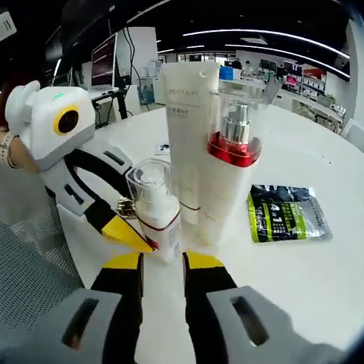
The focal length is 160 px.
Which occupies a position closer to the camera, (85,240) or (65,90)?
(65,90)

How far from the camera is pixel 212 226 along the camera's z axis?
15.9 centimetres

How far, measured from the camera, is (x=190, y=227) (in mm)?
202

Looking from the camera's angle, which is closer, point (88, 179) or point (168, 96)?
point (168, 96)

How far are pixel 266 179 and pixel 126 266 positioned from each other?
0.280m

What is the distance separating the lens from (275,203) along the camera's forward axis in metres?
0.225

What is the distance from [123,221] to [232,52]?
19.429 feet

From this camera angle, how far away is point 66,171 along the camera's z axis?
12.5 centimetres

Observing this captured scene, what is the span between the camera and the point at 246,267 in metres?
0.156

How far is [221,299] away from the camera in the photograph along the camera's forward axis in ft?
0.178

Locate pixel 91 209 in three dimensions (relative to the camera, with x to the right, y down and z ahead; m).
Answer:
(-0.078, 0.025, 0.122)

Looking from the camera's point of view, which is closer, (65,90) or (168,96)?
(65,90)

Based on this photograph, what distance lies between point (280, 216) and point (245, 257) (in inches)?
3.50

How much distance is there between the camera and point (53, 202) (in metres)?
0.235

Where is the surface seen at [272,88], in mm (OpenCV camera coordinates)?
(1173, -1164, 1530)

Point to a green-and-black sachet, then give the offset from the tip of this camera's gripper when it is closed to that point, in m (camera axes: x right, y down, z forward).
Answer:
(286, 214), offset (0.164, -0.005, 0.076)

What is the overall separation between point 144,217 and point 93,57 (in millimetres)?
921

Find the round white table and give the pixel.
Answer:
[348,280]

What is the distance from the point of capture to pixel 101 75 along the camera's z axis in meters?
0.525
